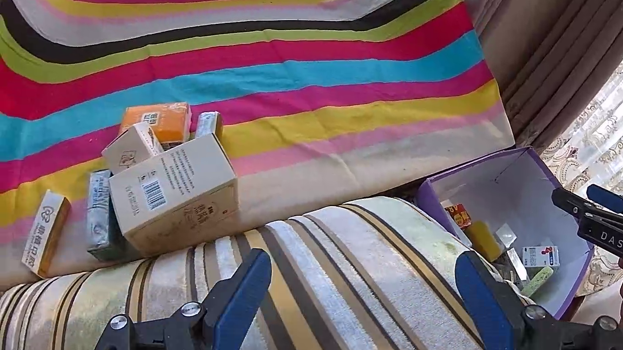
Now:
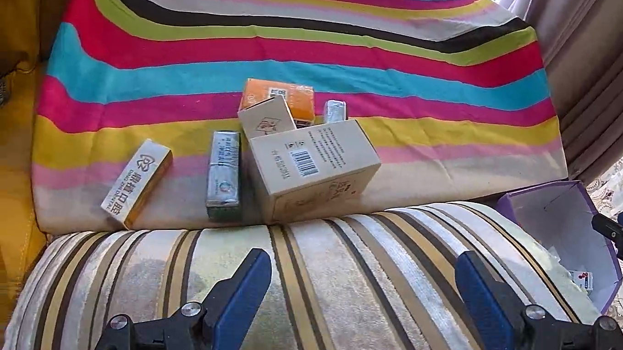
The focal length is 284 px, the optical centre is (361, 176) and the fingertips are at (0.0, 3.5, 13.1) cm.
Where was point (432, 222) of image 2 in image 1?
[292, 239]
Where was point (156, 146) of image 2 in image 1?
[54, 196]
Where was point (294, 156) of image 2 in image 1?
[145, 189]
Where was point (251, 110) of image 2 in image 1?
[114, 146]
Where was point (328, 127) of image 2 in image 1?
[182, 148]
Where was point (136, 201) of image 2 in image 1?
[44, 251]
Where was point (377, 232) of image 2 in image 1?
[223, 261]
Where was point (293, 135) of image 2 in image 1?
[147, 165]
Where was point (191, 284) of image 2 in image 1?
[68, 327]
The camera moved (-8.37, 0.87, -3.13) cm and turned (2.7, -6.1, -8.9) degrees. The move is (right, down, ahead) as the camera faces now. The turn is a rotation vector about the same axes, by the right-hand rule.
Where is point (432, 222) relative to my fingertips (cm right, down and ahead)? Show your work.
In image 1: (292, 239)
Lens distortion: small
Corrected for the turn = (292, 239) rotated by (-2.7, 6.1, 8.9) degrees = (313, 243)
Shift in x = 313 - 432 = -119 px
Pixels from centre = 313 - 361 = -48 px
Depth = (focal length * move right - pixels from centre * move ahead) / shift = (284 * (-8.37) - (-48) * (-3.13)) / (-119) = (-2377.08 - 150.24) / (-119) = -2527.32 / (-119) = 21.2 cm
Right of the camera ≈ 5.4 cm
Down from the camera ≈ 3.6 cm
From the fingertips = (right, down, depth) - fingertips = (5.4, 3.6, 21.2) - (0.0, 3.5, 13.1) = (5.4, 0.1, 8.1) cm
Between the fingers? no
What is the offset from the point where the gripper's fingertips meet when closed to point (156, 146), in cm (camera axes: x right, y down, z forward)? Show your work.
In image 1: (54, 196)
Lens distortion: too large to triangulate
Depth by eye ≈ 19.7 cm
Right of the camera ≈ -17.8 cm
Down from the camera ≈ -2.6 cm
From the fingertips = (right, down, depth) - fingertips = (-17.8, -2.6, 19.7) - (0.0, 3.5, 13.1) = (-17.8, -6.1, 6.6) cm
Between the fingers? no
